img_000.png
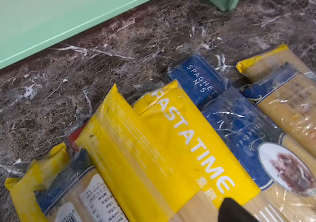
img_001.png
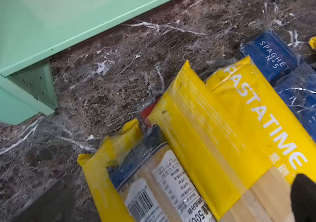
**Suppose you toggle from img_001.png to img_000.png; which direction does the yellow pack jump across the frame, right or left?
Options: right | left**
left

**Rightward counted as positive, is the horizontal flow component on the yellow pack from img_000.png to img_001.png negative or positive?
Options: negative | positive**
positive

